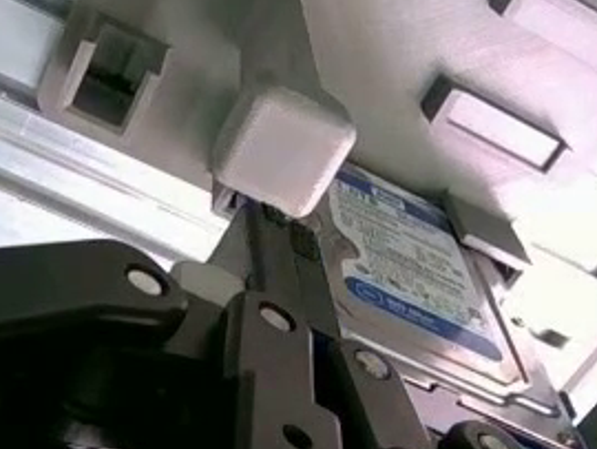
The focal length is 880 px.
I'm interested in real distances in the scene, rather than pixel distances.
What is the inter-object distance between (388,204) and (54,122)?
143 mm

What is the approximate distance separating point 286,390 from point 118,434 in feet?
0.080

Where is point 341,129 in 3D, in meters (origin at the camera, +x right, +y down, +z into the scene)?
(0.010, -0.023, 0.222)

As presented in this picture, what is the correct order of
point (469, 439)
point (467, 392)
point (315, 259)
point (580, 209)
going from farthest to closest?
point (580, 209) → point (467, 392) → point (315, 259) → point (469, 439)

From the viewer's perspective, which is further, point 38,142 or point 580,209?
point 580,209

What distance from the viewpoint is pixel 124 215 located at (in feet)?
1.268

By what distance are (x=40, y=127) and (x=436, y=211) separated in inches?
6.66

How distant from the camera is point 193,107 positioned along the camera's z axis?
0.361 m

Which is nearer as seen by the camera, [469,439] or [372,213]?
[469,439]

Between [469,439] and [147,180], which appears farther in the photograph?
[147,180]

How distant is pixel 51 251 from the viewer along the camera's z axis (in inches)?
4.39

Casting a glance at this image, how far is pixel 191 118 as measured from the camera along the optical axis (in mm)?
363

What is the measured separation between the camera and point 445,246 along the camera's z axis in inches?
13.47

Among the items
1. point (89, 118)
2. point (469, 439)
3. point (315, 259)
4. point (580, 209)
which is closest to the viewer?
point (469, 439)

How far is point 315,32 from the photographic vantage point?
1.149ft

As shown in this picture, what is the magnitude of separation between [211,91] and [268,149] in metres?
0.145

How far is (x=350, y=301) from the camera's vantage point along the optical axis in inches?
10.24

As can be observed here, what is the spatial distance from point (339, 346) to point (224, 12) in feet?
0.786

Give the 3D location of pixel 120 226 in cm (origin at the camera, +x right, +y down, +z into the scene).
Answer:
(-8.0, 0.1, 38.9)

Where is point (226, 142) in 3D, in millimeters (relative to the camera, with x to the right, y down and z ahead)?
(-19, -21, 225)

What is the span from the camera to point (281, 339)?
11.7cm

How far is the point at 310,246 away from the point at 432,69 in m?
0.212

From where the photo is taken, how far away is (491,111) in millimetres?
359
